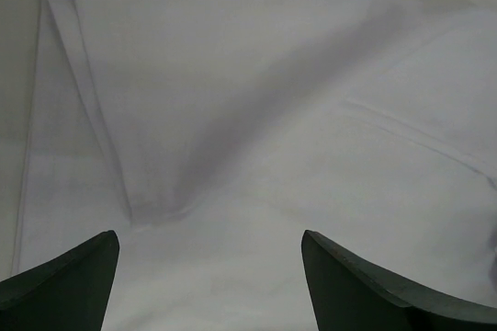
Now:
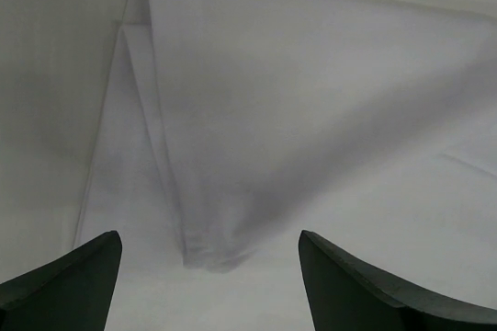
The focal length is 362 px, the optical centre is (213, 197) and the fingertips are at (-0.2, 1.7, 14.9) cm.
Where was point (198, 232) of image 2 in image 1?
[140, 191]
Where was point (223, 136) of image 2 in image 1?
[155, 98]
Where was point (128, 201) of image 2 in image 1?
[68, 169]
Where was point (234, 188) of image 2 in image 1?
[171, 145]
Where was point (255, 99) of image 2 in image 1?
[181, 63]
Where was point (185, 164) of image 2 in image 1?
[121, 127]
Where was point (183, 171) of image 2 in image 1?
[120, 134]
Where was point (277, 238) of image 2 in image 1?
[217, 190]
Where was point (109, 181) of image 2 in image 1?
[48, 151]
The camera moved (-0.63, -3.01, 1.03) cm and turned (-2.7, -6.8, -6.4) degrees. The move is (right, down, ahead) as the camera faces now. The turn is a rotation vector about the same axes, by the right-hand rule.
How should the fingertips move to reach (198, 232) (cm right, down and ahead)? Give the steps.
Same point in image 1: (140, 191)
Lens distortion: small
With the camera's turn undone = (140, 191) rotated by (2.7, 6.8, 6.4) degrees = (186, 169)
Disparity in y = 169 - 232 = -63 px
Pixels from centre = 169 - 197 = -28 px
Depth = (focal length * move down - pixels from centre * move ahead) / disparity = (362 * (-3.01) - (-28) * 1.03) / (-63) = (-1089.62 - (-28.84)) / (-63) = -1060.78 / (-63) = 16.8 cm
Right of the camera = (x - centre x) * depth / focal length = (198 - 213) * 16.8 / 362 = -0.7 cm
Down from the camera = (y - centre y) * depth / focal length = (232 - 197) * 16.8 / 362 = 1.6 cm
From the fingertips = (right, down, depth) - fingertips = (-0.7, 1.6, 16.8) - (-0.2, 1.7, 14.9) = (-0.5, -0.1, 1.9) cm
Would the fingertips close on that exact spot? maybe
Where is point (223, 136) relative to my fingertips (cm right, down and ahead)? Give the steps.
Same point in image 1: (155, 98)
Lens distortion: small
With the camera's turn undone = (155, 98) rotated by (2.7, 6.8, 6.4) degrees = (210, 77)
Disparity in y = 77 - 136 = -59 px
Pixels from centre = 77 - 197 = -120 px
Depth = (focal length * move down - pixels from centre * move ahead) / disparity = (362 * (-3.01) - (-120) * 1.03) / (-59) = (-1089.62 - (-123.6)) / (-59) = -966.02 / (-59) = 16.4 cm
Right of the camera = (x - centre x) * depth / focal length = (223 - 213) * 16.4 / 362 = 0.5 cm
Down from the camera = (y - centre y) * depth / focal length = (136 - 197) * 16.4 / 362 = -2.8 cm
From the fingertips = (right, down, depth) - fingertips = (0.5, -2.8, 16.4) - (-0.2, 1.7, 14.9) = (0.7, -4.5, 1.5) cm
Would the fingertips close on that exact spot? no
